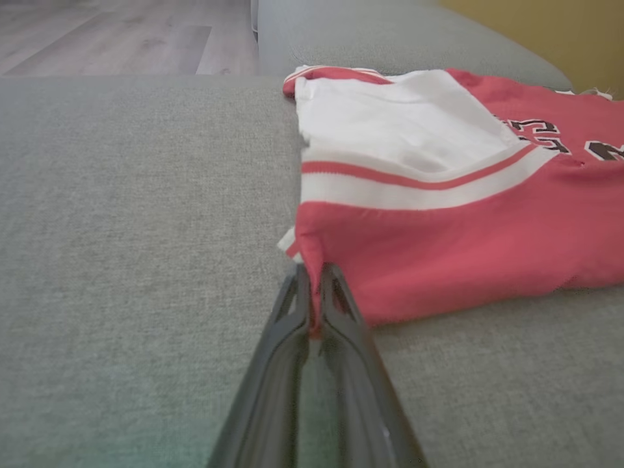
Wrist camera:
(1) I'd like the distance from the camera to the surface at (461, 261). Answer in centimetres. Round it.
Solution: Maybe 12 centimetres.
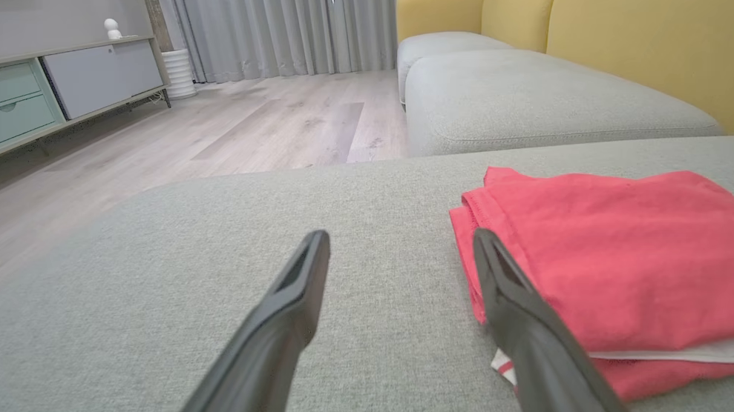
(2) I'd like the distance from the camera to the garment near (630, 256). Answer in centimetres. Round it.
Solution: Maybe 19 centimetres.
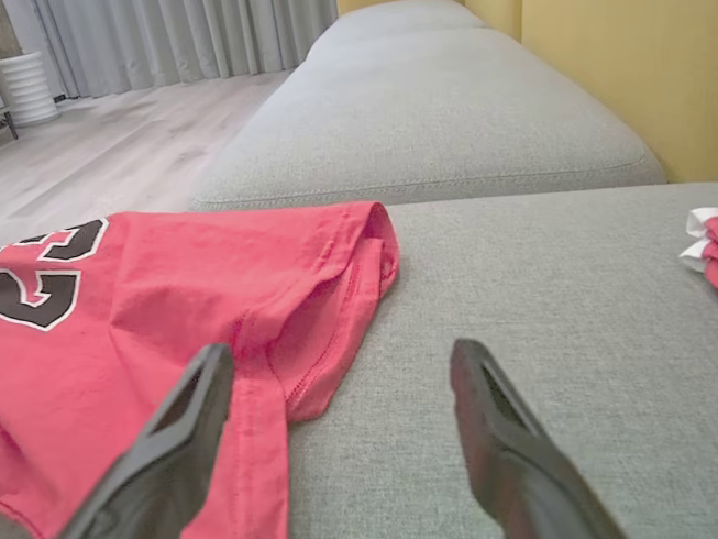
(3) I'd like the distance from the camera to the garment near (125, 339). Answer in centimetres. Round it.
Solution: Maybe 23 centimetres.
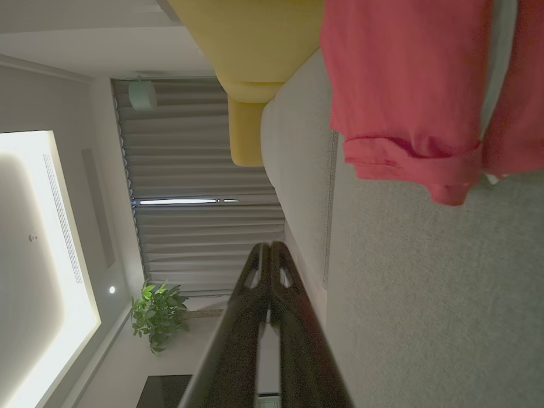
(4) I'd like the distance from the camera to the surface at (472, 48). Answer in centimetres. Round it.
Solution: Maybe 11 centimetres.
